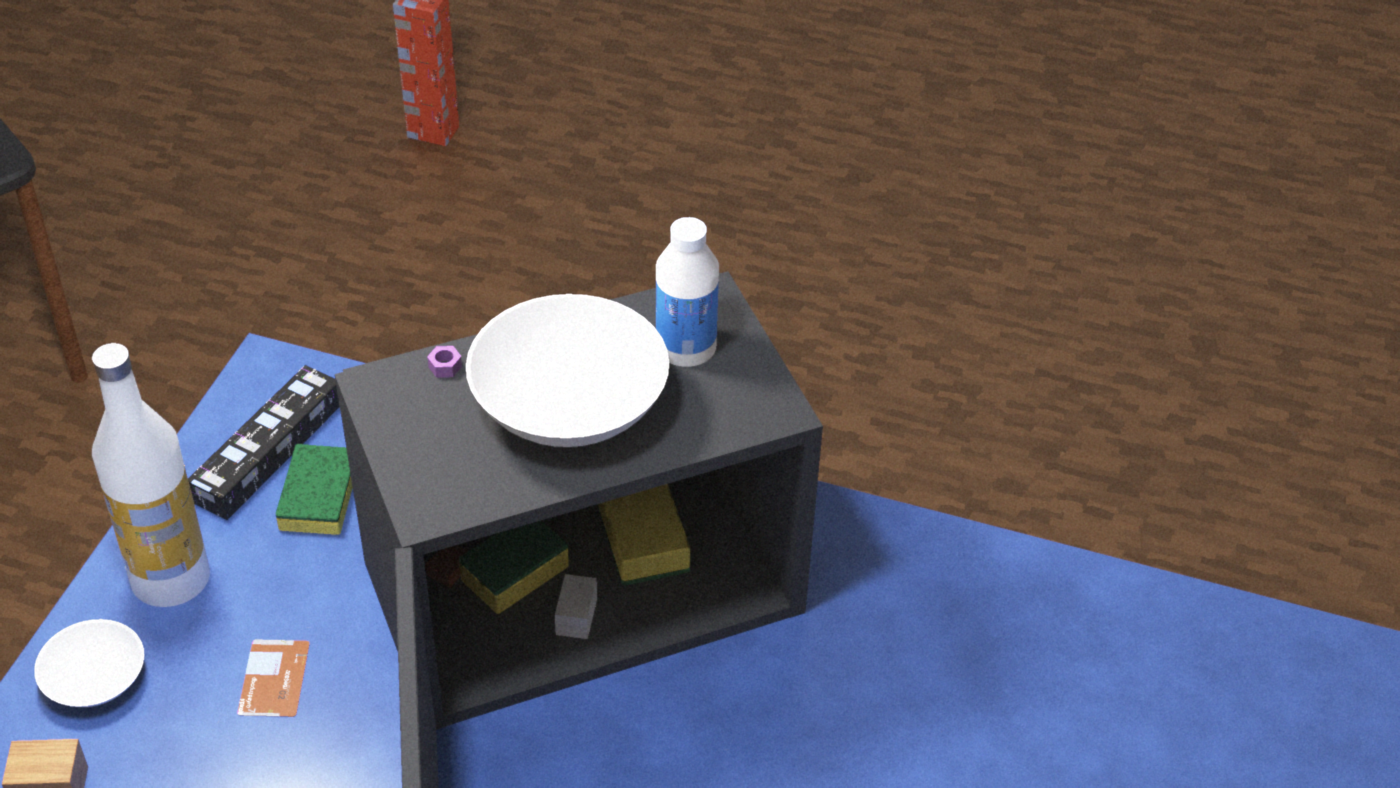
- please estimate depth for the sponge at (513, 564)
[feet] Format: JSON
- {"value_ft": 6.2}
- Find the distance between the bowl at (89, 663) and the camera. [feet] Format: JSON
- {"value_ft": 6.1}
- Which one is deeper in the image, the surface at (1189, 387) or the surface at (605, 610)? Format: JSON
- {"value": "surface at (1189, 387)"}
